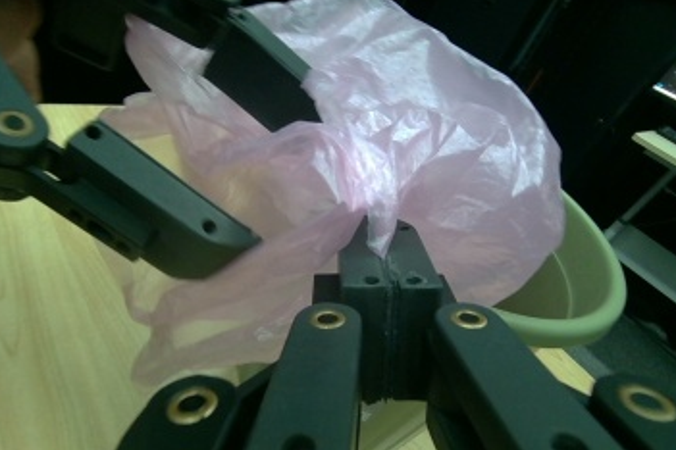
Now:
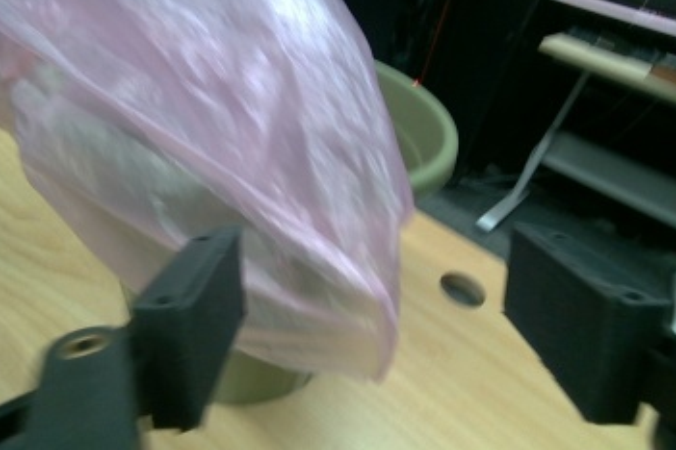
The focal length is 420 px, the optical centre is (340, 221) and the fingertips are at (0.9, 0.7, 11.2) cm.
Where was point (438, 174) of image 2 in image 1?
[597, 329]
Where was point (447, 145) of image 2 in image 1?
[614, 296]
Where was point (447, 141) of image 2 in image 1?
[615, 291]
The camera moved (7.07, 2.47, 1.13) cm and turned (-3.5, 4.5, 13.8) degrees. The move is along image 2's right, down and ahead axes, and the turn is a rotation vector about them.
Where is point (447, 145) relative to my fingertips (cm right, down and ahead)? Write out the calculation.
Same point in image 1: (614, 296)
Lens distortion: small
Without the rotation = (614, 296) rotated by (3.5, -4.5, -13.8) degrees = (575, 207)
Parallax in x = 575 - 447 = 128 px
Pixels from centre = 575 - 340 = 235 px
Depth = (focal length * move right - pixels from centre * move ahead) / parallax = (420 * 7.07 - 235 * 1.13) / 128 = (2969.4 - 265.55) / 128 = 2703.85 / 128 = 21.1 cm
Right of the camera = (x - centre x) * depth / focal length = (447 - 340) * 21.1 / 420 = 5.4 cm
Down from the camera = (y - centre y) * depth / focal length = (145 - 221) * 21.1 / 420 = -3.8 cm
Offset = (right, down, depth) - fingertips = (5.4, -3.8, 21.1) - (0.9, 0.7, 11.2) = (4.5, -4.5, 9.9) cm
Between the fingers? no
